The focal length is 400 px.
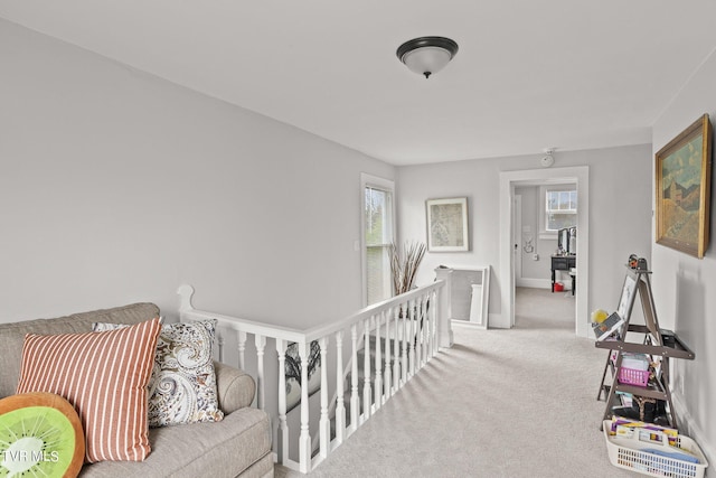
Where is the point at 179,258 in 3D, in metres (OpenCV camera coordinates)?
(-1.13, 0.12, 2.50)

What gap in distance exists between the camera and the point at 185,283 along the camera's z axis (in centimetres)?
253

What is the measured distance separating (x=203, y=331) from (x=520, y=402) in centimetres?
232

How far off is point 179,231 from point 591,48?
2550mm

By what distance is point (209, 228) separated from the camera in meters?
2.70

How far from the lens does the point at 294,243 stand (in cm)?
354

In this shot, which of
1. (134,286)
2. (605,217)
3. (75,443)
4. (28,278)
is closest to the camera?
(75,443)

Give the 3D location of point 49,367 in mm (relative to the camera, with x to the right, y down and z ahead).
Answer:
(-1155, 482, 1483)

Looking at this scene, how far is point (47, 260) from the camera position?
74.0 inches

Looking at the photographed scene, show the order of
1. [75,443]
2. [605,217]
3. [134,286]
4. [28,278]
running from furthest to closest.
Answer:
[605,217] → [134,286] → [28,278] → [75,443]

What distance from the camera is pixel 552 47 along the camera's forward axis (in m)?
2.02

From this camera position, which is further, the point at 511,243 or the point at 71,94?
the point at 511,243

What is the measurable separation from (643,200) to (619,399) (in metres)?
2.48

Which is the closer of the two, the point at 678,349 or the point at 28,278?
the point at 28,278

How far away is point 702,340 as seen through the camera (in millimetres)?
2246

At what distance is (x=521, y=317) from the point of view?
564cm

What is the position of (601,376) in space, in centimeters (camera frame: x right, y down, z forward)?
(209, 118, 341)

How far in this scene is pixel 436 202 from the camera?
5441 millimetres

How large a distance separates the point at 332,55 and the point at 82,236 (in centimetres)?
159

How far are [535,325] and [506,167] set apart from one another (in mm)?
2093

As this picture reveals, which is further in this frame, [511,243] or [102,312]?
[511,243]

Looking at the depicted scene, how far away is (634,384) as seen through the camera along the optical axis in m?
2.54

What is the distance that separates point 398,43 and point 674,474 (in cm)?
258
